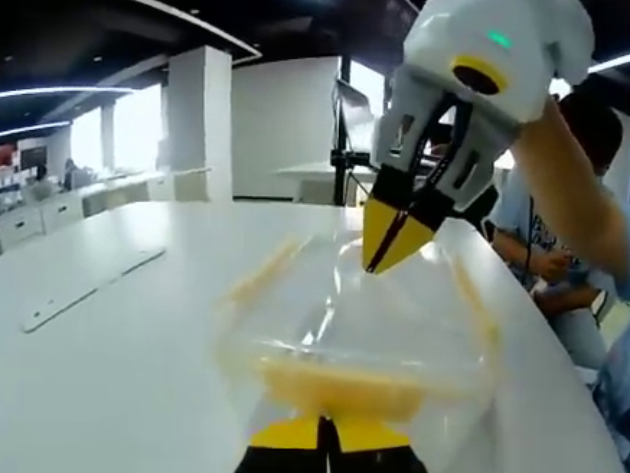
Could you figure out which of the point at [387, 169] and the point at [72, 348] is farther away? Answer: The point at [72, 348]
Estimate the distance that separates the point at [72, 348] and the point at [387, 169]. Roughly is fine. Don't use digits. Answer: Thirty-two centimetres
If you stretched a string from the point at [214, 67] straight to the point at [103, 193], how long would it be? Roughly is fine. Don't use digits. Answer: Two hundred forty-six centimetres
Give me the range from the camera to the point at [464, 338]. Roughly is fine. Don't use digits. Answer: Twenty-five centimetres
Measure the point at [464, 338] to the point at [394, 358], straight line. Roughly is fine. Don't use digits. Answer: Eight centimetres
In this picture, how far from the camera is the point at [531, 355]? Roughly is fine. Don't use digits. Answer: Twenty-one centimetres
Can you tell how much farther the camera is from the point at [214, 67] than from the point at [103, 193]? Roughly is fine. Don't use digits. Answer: One hundred seven centimetres
